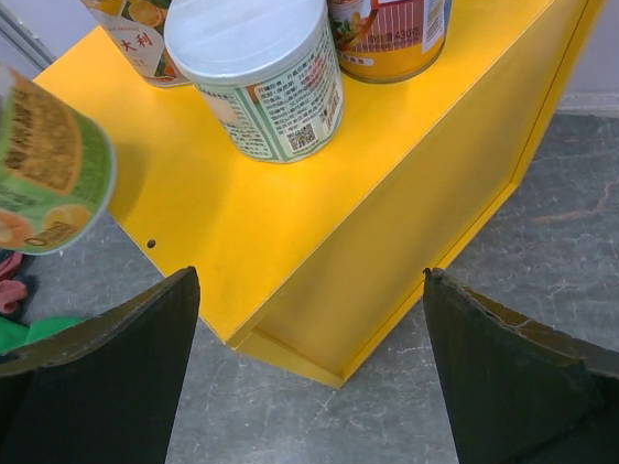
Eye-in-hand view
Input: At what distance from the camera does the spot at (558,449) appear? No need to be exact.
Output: It's 7 cm away.
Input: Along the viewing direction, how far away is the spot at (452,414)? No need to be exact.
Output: Maybe 12 cm.
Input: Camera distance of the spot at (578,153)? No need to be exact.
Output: Its depth is about 55 cm.
